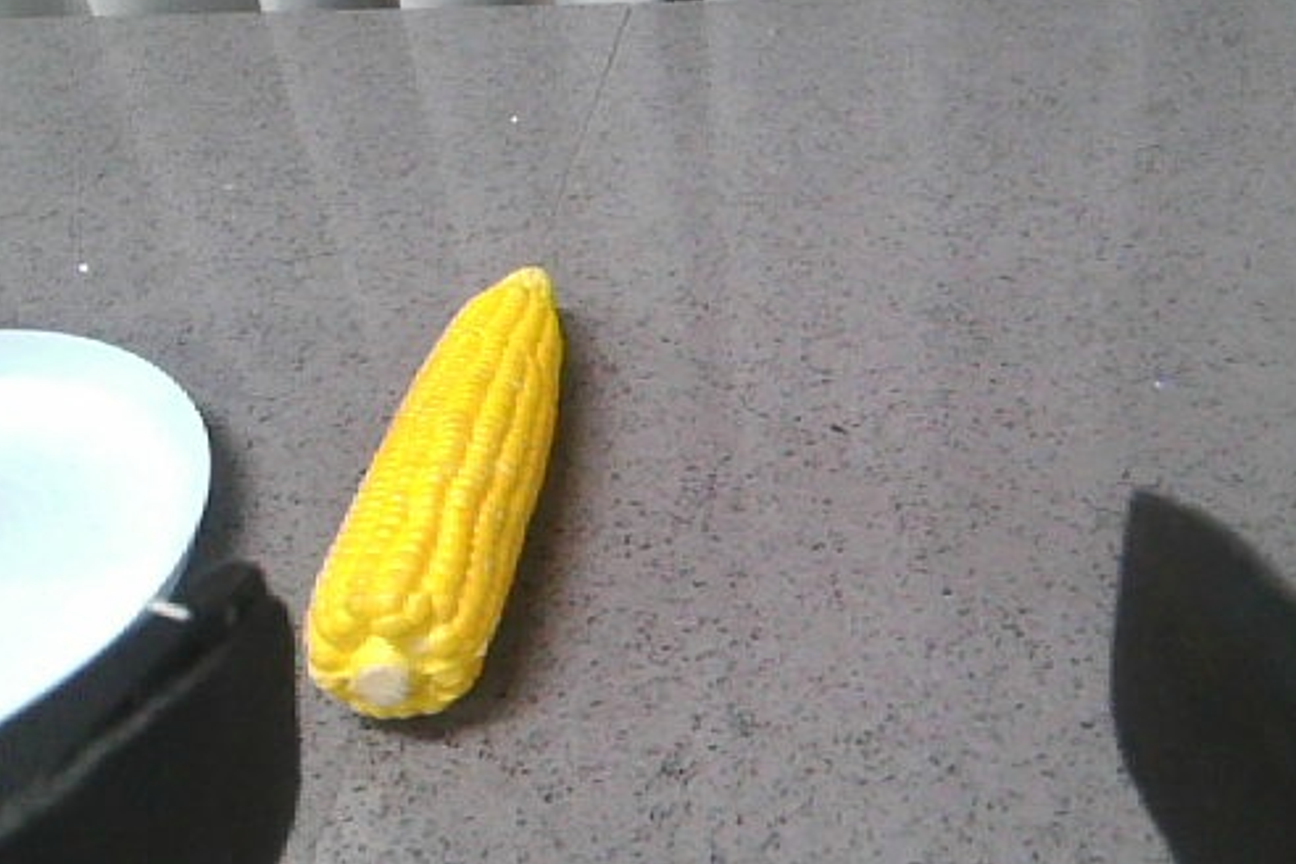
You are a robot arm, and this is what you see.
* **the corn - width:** 1.8 inches.
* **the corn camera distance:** 12.7 inches.
